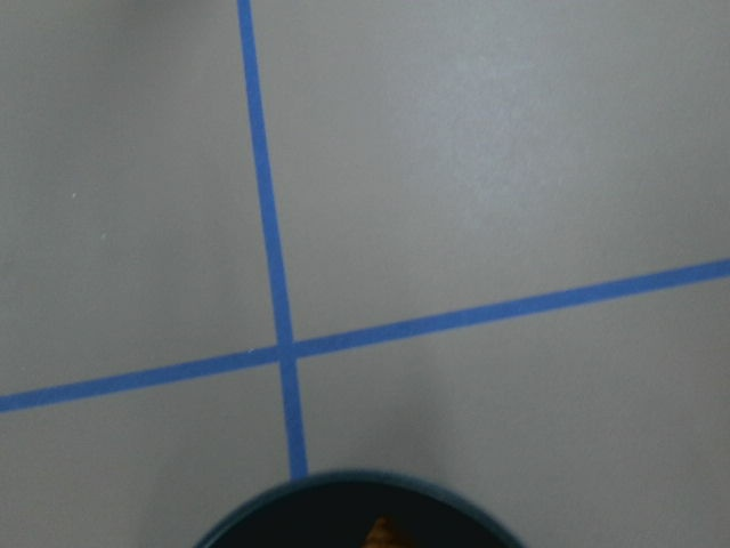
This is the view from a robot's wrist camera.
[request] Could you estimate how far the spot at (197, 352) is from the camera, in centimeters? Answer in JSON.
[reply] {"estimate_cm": 31}
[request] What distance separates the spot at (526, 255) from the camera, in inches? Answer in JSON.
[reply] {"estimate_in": 12}
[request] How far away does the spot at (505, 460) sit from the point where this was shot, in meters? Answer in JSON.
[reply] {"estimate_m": 0.27}
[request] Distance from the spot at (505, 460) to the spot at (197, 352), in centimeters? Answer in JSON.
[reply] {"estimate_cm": 18}
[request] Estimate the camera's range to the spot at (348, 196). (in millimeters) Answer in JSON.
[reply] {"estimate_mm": 332}
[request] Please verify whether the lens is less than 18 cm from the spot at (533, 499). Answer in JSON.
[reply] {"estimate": false}
